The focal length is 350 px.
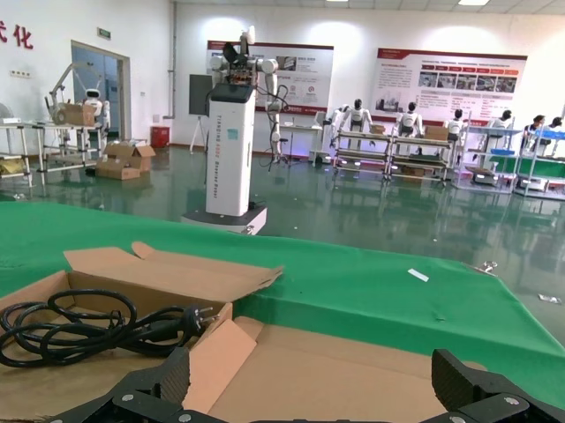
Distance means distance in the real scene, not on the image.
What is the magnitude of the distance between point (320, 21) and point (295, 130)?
1941 mm

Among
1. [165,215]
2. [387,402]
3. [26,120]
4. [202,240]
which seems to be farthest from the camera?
[26,120]

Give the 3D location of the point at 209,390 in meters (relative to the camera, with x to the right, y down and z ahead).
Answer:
(-0.069, 0.165, 0.319)

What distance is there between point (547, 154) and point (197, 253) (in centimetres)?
602.5

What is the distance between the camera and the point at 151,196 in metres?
4.025

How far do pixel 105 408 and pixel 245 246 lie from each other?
2.164ft

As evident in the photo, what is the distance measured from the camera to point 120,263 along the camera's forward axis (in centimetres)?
58.1

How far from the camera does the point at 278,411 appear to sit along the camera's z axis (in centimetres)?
32.2

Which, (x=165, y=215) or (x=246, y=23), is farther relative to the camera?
(x=246, y=23)

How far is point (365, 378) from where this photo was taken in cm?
38.2

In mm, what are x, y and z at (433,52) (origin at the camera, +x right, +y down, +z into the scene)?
(2532, -2752, 5840)

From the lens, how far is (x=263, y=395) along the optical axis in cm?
33.9

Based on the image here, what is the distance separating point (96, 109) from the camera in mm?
4811

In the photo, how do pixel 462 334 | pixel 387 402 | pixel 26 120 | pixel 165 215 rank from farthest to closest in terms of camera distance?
pixel 26 120 > pixel 165 215 > pixel 462 334 > pixel 387 402

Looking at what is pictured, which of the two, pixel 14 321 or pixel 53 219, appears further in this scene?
pixel 53 219

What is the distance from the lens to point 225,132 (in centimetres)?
248.8

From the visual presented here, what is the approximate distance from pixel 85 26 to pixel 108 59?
2.101 ft

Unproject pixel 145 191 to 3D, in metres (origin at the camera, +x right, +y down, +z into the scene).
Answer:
(-1.683, -0.266, 4.173)

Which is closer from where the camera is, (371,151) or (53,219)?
(53,219)

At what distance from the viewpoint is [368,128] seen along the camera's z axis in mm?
5950

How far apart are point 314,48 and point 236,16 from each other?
1.588 m

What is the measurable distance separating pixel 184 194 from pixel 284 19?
13.035 ft

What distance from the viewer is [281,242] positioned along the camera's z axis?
78.1cm
